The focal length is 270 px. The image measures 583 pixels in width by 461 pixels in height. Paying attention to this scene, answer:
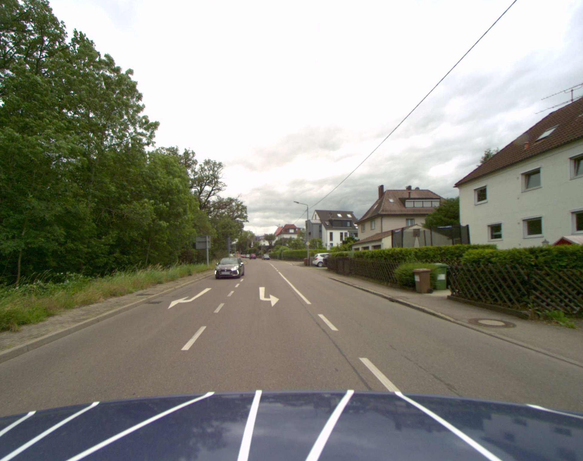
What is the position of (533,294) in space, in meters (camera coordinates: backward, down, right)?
(-7.07, 1.57, 5.64)

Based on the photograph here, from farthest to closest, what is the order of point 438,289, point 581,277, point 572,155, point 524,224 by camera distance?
point 524,224 → point 572,155 → point 438,289 → point 581,277

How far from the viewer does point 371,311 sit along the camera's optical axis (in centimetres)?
829

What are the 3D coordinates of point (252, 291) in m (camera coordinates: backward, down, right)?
(-12.20, 2.83, -1.89)

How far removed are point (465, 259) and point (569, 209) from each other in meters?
11.7

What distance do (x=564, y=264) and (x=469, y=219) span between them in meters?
17.6

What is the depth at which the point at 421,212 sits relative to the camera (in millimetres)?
38983

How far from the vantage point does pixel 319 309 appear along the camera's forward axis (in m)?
8.29

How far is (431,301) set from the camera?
9384 millimetres

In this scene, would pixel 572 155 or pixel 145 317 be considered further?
pixel 572 155

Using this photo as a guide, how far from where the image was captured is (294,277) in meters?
18.8

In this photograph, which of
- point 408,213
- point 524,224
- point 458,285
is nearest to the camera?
point 458,285

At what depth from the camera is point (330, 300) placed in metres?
10.00

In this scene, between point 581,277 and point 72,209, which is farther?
point 72,209

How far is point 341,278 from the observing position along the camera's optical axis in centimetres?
1767

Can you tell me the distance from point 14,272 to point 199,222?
3384 cm

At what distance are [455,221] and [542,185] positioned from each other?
9.46m

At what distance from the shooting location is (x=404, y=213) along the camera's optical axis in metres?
38.5

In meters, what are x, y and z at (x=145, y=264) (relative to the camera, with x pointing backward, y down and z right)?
(-21.40, 2.83, -12.42)

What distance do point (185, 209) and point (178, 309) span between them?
15.1m

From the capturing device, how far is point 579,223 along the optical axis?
57.1 feet

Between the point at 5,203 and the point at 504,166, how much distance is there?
1140 inches

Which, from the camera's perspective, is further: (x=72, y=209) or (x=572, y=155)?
(x=572, y=155)
